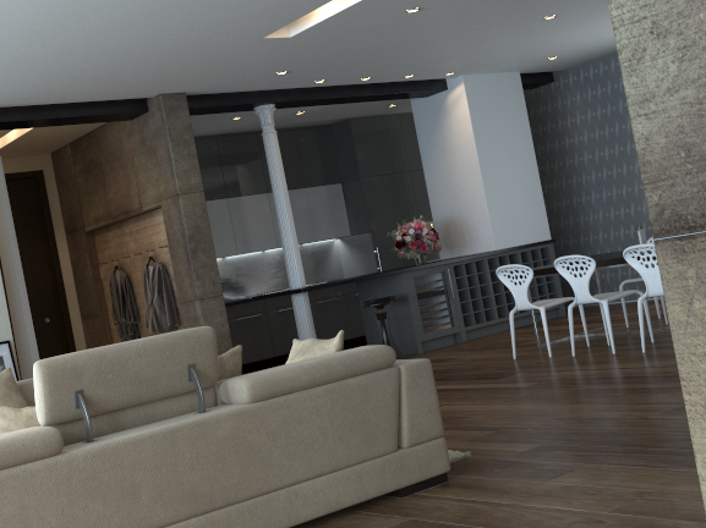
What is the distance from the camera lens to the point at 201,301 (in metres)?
10.2

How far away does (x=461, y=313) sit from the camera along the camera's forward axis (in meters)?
12.1

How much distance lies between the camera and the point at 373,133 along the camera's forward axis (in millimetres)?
14510

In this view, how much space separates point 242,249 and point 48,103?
437 centimetres

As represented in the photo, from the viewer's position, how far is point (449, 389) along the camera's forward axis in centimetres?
837

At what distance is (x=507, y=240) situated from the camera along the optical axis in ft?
41.3

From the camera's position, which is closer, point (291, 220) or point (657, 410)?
point (657, 410)

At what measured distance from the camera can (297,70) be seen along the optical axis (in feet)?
33.8

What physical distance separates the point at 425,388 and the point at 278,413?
81 centimetres

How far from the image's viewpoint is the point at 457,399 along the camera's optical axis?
306 inches

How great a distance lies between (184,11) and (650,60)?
5.07 meters

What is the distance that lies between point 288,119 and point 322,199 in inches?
56.5

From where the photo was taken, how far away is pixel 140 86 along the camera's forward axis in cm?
966

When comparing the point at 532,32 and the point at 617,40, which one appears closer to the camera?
the point at 617,40

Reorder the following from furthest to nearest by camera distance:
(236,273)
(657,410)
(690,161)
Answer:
(236,273) > (657,410) > (690,161)

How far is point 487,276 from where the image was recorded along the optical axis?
40.8 feet

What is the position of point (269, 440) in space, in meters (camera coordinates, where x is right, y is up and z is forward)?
(-0.35, -0.74, 4.55)

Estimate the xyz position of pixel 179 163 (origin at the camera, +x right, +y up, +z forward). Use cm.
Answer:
(-164, 95, 1023)

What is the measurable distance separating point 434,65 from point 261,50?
2.89m

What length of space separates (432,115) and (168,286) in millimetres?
4092

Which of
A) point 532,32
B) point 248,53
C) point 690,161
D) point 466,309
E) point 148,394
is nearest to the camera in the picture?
point 690,161

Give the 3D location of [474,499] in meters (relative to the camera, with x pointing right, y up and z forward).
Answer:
(0.52, -1.01, 4.66)

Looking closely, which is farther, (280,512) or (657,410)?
(657,410)
